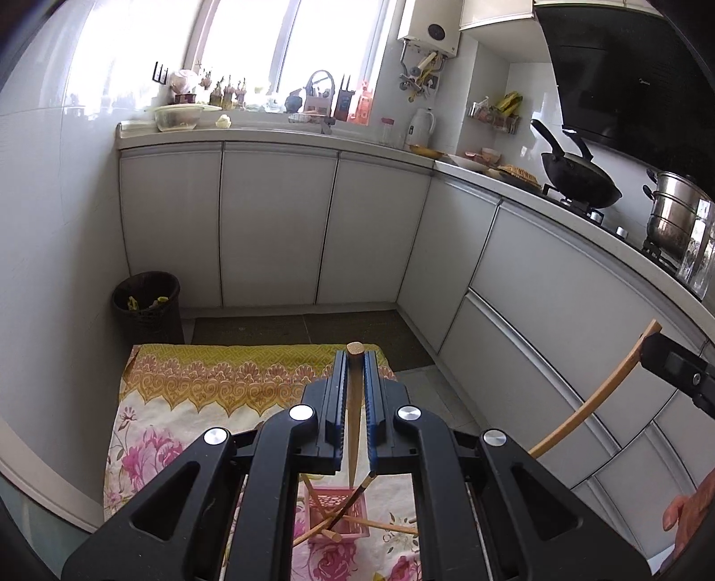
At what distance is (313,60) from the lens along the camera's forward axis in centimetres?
111.4

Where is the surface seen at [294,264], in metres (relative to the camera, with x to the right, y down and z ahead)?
(-0.245, -0.109, 1.048)

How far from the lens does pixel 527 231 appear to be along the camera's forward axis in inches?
25.51

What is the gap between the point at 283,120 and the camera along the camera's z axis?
1142mm

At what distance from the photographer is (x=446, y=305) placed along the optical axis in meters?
1.001

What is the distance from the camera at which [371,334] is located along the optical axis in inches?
48.05

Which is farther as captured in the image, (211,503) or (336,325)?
(336,325)

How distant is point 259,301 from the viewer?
42.55 inches

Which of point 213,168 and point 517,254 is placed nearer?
point 517,254

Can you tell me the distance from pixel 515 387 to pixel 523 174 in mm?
884

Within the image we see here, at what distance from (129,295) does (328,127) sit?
1.110 meters

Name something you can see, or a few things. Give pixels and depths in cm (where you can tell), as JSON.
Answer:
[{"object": "wooden chopstick", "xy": [353, 429]}, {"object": "floral cloth", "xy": [201, 389], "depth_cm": 45.0}]

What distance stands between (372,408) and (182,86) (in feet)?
5.113

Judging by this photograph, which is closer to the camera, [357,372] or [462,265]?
[357,372]

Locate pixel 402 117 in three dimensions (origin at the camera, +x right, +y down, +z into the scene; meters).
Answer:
(0.254, -0.988, 1.317)

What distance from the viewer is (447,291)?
0.993m

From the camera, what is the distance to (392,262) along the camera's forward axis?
1207 millimetres

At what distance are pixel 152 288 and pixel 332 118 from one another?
109.0 centimetres
